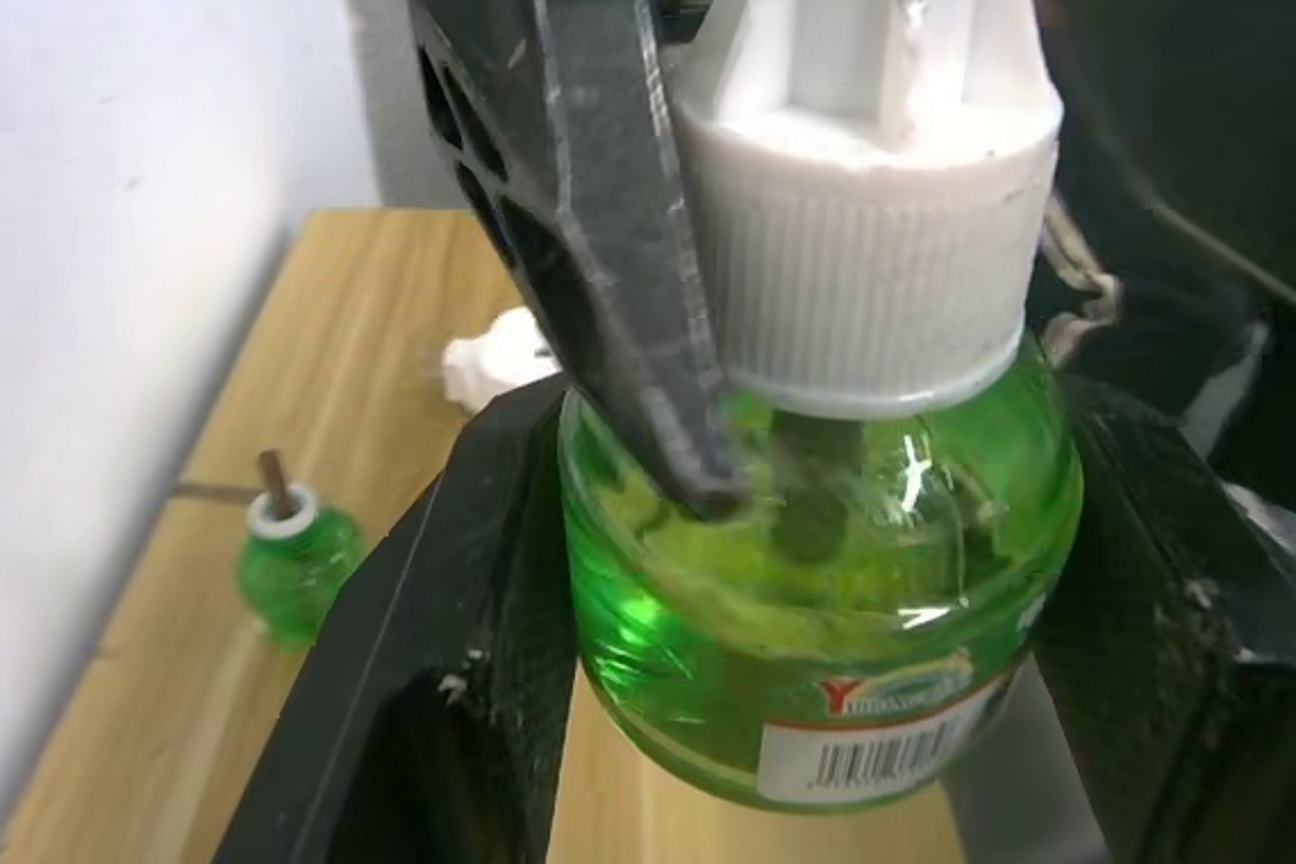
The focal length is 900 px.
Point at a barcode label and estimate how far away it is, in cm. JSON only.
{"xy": [810, 762], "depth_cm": 6.6}
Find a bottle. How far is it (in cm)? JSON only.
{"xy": [803, 653], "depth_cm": 6.1}
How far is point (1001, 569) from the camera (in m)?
0.064
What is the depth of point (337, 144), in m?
0.576
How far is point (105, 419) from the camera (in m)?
0.317
